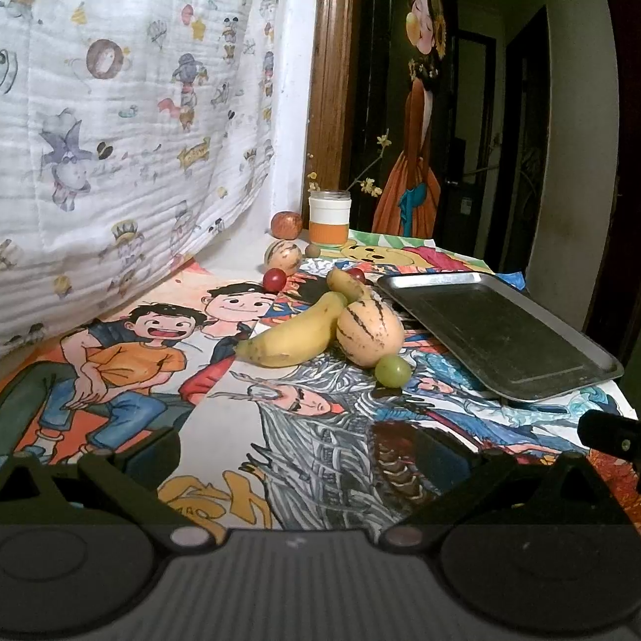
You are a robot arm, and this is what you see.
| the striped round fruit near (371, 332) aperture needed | 0.049 m. |
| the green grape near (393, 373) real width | 0.026 m. |
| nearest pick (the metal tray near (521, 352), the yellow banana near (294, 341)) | The yellow banana. |
